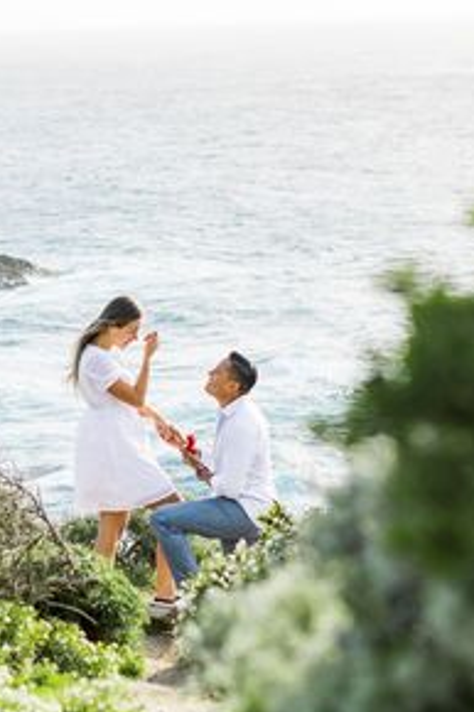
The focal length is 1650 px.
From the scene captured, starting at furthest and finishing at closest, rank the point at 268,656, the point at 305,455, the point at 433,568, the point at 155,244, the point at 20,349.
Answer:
the point at 155,244, the point at 20,349, the point at 305,455, the point at 268,656, the point at 433,568

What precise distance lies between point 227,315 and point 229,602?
1564 inches

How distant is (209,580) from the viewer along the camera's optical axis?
12360mm

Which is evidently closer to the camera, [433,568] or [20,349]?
[433,568]

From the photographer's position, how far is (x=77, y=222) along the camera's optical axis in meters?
65.7

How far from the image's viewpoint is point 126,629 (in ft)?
41.0

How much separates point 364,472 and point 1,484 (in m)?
9.28

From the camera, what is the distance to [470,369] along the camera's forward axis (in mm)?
3807

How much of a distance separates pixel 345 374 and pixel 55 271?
17.6 meters

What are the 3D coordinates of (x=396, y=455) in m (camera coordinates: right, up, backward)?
(0.40, -0.25, -4.19)

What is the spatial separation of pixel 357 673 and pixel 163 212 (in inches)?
2582

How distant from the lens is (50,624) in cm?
1162

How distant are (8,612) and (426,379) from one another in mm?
7873

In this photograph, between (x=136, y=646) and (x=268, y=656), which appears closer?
(x=268, y=656)

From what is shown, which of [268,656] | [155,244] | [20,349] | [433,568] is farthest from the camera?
[155,244]

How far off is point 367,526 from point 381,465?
18 cm

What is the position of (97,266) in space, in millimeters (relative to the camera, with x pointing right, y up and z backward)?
(-4616, 2950, -54255)

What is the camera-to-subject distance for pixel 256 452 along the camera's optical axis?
1249 cm

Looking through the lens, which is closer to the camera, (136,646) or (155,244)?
(136,646)

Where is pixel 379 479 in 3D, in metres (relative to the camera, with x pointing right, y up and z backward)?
(0.37, -0.32, -4.40)

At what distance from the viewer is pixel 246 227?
6444 centimetres

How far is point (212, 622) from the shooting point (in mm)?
5847

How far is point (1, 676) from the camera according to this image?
9.74 meters
